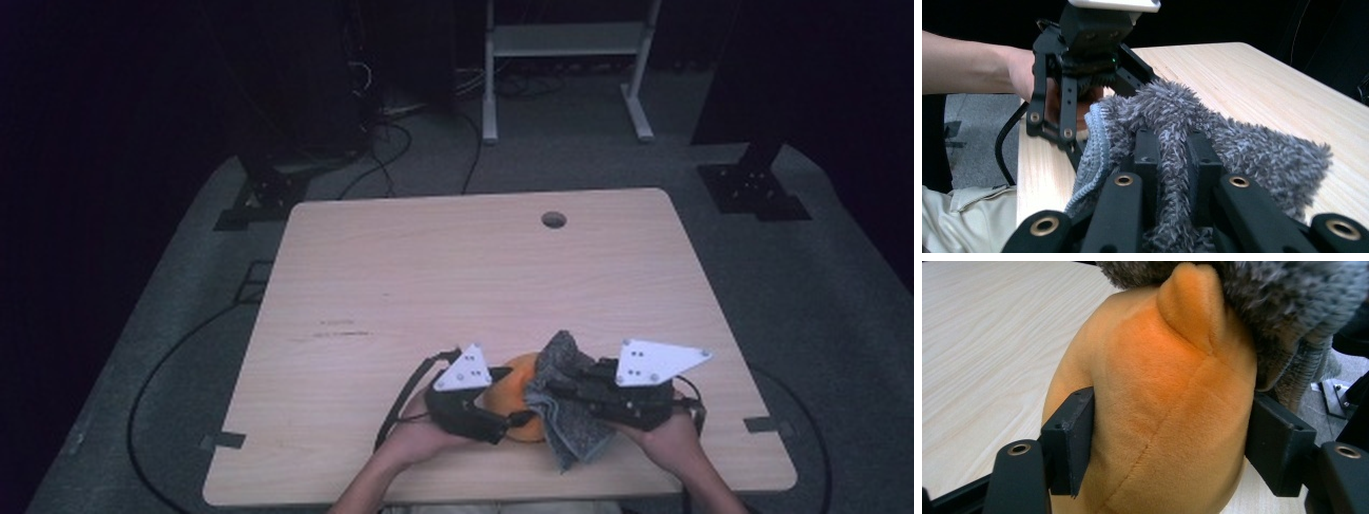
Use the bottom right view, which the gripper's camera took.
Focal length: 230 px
the soft orange plush toy seen at <1160, 414> z distance from camera: 7.0 cm
the surface at <1020, 376> or the surface at <1059, 444> in front: the surface at <1059, 444>
the surface at <1351, 419> or the surface at <1108, 403> nearer camera: the surface at <1108, 403>
